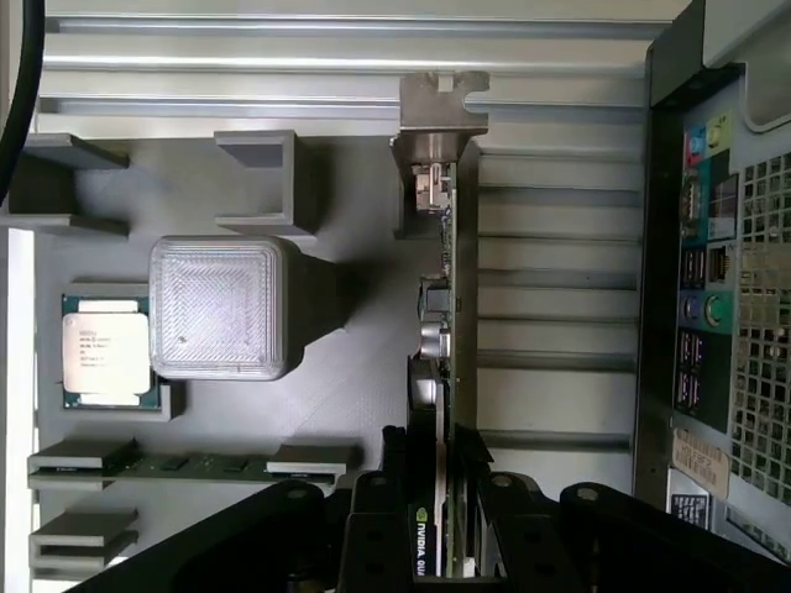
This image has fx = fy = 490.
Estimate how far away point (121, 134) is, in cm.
24.1
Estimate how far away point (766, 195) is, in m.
0.159
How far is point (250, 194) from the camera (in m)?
0.234
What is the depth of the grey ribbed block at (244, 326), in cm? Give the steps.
Physical span ≈ 2.8 cm
Edge pixels: (244, 236), (244, 379)
Span in the image = 379 - 236 = 143 px
Depth = focal length * physical span / span in the image = 490 * 2.8 / 143 = 9.6 cm
